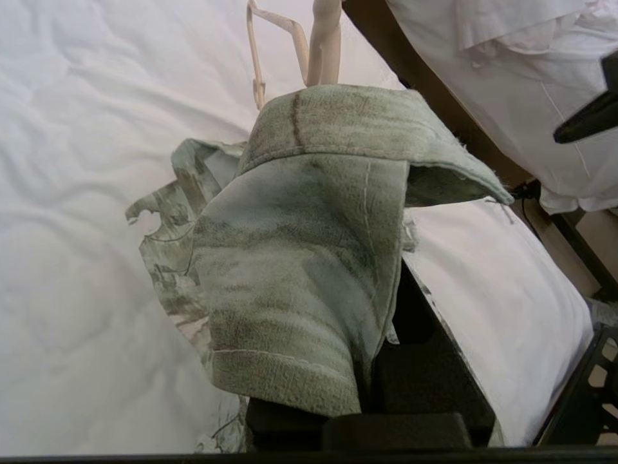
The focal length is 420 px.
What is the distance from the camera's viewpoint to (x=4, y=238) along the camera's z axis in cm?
37.8

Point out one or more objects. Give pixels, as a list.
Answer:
- shirt (297, 258)

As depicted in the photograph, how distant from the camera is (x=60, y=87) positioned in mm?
442

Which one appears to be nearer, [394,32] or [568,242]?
[394,32]

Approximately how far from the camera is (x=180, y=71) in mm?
495

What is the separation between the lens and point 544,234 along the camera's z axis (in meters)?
1.454

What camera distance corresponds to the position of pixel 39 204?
1.296 ft

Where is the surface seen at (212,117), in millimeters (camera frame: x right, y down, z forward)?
(-111, -131, 478)

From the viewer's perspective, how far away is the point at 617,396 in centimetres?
48.7

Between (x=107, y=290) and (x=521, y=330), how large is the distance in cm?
48.0

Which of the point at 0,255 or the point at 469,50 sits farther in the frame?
the point at 469,50

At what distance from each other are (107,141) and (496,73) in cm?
85.7

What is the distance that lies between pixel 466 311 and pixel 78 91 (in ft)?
1.653

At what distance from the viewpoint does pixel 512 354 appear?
1.664 ft

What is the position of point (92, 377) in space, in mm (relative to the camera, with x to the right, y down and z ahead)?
(-192, 129, 361)

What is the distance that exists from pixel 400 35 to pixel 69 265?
100.7cm

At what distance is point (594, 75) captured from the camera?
0.867 m

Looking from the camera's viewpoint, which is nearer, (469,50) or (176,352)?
(176,352)
